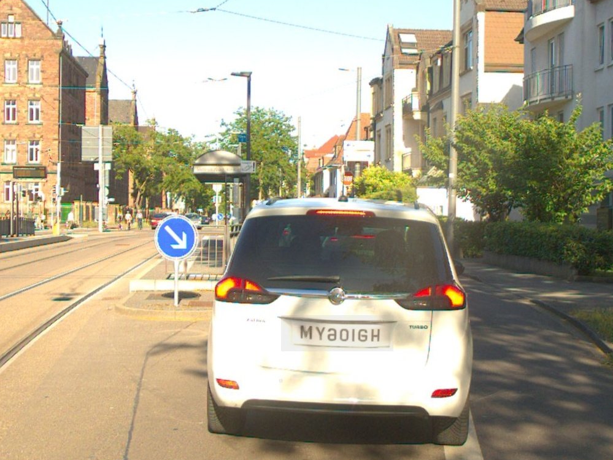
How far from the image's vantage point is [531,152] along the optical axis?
95.9 feet

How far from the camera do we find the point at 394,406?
6132mm

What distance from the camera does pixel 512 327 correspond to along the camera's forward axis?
14442 mm

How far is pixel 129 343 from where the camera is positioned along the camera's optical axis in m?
11.7

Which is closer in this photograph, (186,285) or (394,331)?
(394,331)

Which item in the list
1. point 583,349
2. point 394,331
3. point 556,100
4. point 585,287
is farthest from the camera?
point 556,100

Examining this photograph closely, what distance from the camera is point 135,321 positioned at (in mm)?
14387

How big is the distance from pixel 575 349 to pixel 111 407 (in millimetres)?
6578

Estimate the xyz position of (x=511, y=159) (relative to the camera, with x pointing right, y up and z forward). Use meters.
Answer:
(6.26, 2.04, 30.33)

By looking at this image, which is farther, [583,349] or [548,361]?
[583,349]

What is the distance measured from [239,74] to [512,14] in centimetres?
2811

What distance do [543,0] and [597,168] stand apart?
36.5ft

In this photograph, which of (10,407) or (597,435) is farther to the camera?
(10,407)

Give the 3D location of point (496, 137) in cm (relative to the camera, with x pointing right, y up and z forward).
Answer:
(642, 297, 3345)

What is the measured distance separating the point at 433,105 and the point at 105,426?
2245 inches

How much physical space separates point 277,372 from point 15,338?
6995 mm

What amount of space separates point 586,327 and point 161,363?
704 centimetres

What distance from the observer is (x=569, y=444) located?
6.94m

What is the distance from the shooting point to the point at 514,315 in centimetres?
1592

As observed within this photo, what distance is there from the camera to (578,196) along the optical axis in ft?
95.3

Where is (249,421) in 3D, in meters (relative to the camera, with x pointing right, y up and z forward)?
(-0.36, -1.16, 6.32)

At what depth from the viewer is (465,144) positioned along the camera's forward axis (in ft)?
113

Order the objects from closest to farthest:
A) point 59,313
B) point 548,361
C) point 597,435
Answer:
point 597,435 < point 548,361 < point 59,313
